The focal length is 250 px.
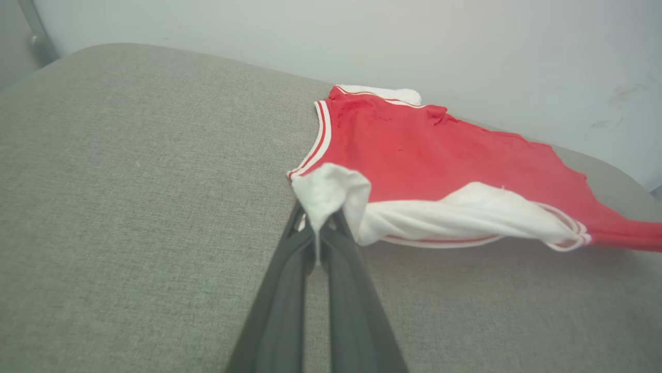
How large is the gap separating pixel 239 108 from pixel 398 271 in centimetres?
24.7

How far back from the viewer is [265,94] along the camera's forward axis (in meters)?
0.340

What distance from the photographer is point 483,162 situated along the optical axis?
329mm

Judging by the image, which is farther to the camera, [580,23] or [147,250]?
[580,23]

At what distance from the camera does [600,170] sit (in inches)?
17.98

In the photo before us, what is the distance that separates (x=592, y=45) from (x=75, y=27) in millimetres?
1154

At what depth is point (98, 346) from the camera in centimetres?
13.2

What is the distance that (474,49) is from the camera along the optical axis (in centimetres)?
54.6

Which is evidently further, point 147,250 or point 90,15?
point 90,15

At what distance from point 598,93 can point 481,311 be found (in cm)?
75.0

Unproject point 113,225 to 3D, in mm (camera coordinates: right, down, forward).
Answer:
(-154, 35, 176)

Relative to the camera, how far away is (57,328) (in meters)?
0.132

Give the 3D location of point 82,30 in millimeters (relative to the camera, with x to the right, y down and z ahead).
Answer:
(-559, -328, 542)

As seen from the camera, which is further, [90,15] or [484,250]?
[90,15]

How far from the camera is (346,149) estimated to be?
0.966 ft

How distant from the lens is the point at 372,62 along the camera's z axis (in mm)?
573

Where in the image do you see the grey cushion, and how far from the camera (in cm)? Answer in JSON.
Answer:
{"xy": [129, 207], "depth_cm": 18.7}

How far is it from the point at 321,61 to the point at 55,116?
46.7cm

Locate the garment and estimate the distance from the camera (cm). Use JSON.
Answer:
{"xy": [439, 155], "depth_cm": 30.4}
